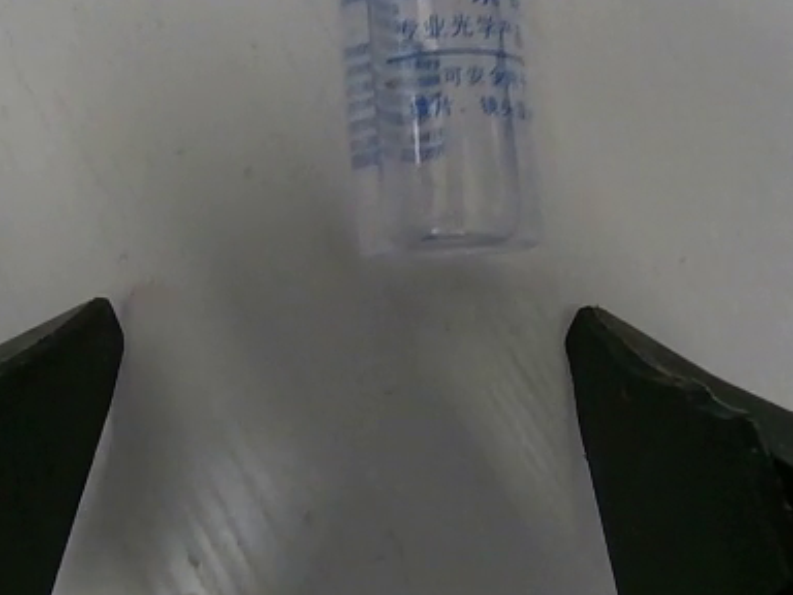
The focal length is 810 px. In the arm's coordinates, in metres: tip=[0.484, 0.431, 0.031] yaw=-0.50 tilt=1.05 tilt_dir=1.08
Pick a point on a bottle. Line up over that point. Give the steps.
Bottle: at (428, 36)
Going straight down, the gripper lands at: (342, 323)
Offset right in the image ≈ 0.015 m
Offset up in the image ≈ 0.044 m
Image right, in the arm's axes = (cos(yaw), sin(yaw)) = (cos(-0.50), sin(-0.50)) = (0.878, -0.479)
Image up, in the arm's axes = (-sin(yaw), cos(yaw)) = (0.479, 0.878)
Move = offset right * image right + offset up * image up = 0.015 * (0.878, -0.479) + 0.044 * (0.479, 0.878) = (0.034, 0.031) m
Goal = tip + move = (0.484, 0.431) + (0.034, 0.031) = (0.518, 0.462) m
Length of the move = sqrt(0.034^2 + 0.031^2) = 0.046 m
Lined up before the move (within 0.02 m)? 0.046 >= 0.02, so no
